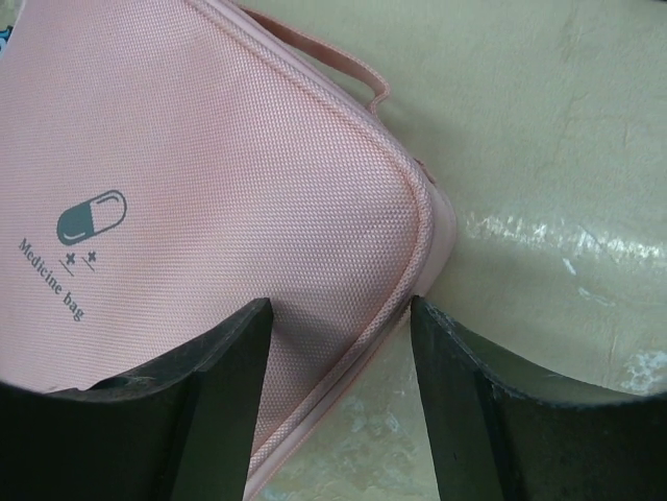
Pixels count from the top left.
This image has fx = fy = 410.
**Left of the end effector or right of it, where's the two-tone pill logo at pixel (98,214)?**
Left.

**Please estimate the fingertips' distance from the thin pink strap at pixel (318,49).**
About 0.163 meters.

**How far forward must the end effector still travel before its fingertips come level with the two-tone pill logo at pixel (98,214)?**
About 0.048 meters.

